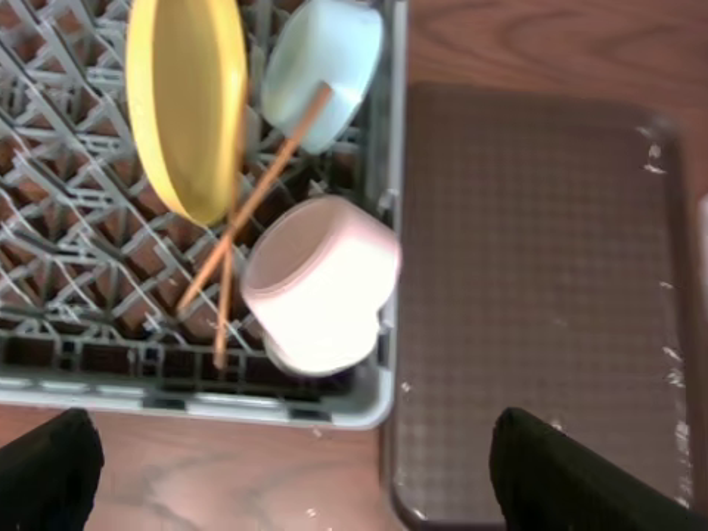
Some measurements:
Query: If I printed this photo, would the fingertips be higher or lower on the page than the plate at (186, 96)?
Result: In the photo, the fingertips appear lower than the plate at (186, 96).
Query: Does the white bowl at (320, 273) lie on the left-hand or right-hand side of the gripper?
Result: From the hand's current position, the white bowl at (320, 273) is to the right.
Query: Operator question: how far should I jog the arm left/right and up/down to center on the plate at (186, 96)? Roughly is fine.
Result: The planar move that aligns the end effector with the plate is 0.07 m to the left and 0.03 m up.
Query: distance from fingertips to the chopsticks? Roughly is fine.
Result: The distance from the fingertips to the chopsticks is 0.27 m.
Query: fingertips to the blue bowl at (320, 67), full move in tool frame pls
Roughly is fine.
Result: Using the gripper's own axes, the move from the fingertips to the blue bowl at (320, 67) is 0.02 m to the right, 0.05 m up and 0.28 m forward.
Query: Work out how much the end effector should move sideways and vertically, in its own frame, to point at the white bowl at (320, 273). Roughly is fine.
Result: The alignment correction needed for the white bowl at (320, 273) in the gripper's frame is 0.02 m to the right and 0.06 m down.
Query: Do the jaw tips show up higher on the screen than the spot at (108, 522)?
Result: Yes.
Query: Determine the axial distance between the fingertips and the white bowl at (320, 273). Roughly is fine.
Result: To be level with the white bowl at (320, 273), the gripper must still advance 0.19 m.
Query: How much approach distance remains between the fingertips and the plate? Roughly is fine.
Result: The axial distance from the jaws to the plate is 0.29 m.
